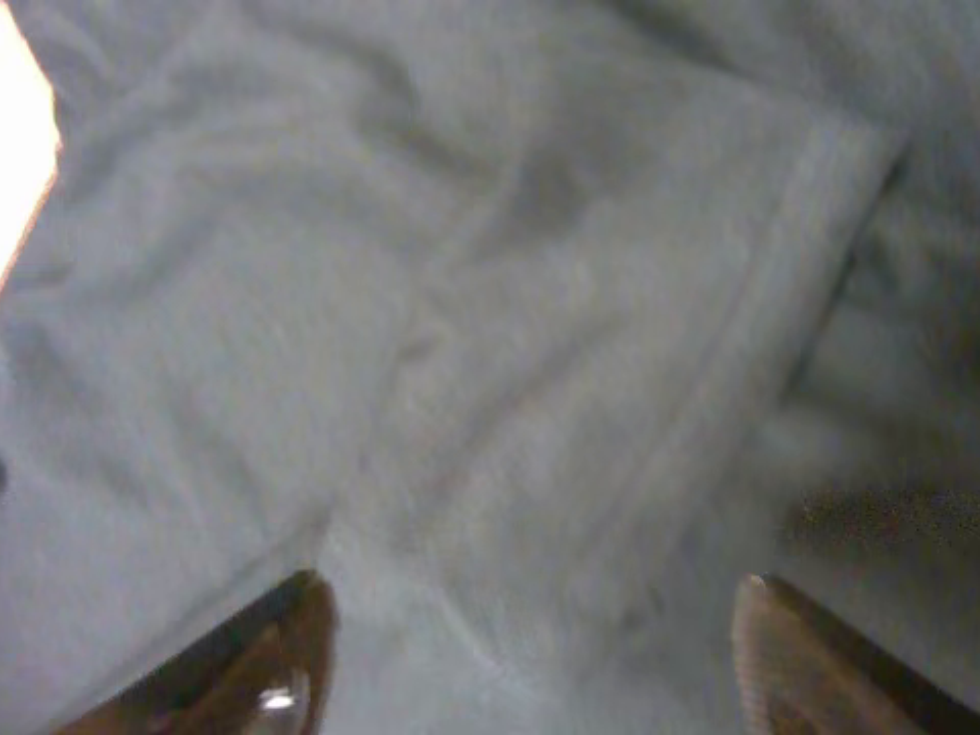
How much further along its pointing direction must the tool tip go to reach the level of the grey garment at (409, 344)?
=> ~11.3 centimeters
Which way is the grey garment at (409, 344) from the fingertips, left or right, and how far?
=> left: 3.8 centimeters
